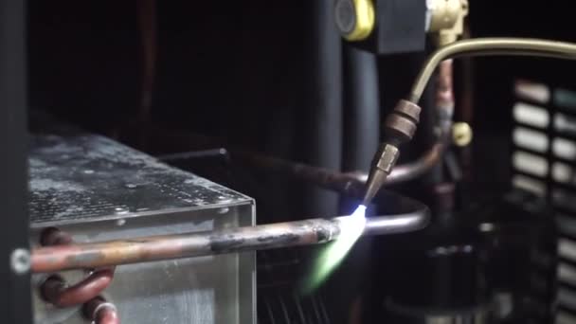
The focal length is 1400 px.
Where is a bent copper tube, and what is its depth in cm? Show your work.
Position in the image: (216, 241)
Opposite edges: (31, 261), (426, 218)
Size in the image = sqrt((426 - 31)^2 + (261 - 218)^2) = 397 px
Real size: about 25.9 cm
Depth = focal length * real size / size in the image = 1400 * 25.9 / 397 = 91.3 cm
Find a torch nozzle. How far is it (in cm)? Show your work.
Position in the image: (380, 171)
Opposite edges: (364, 205), (391, 145)
Size in the image = sqrt((391 - 364)^2 + (205 - 145)^2) = 66 px
Real size: about 4.7 cm
Depth = focal length * real size / size in the image = 1400 * 4.7 / 66 = 99.7 cm
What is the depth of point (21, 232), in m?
0.828
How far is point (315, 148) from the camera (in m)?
1.200
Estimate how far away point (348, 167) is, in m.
1.214
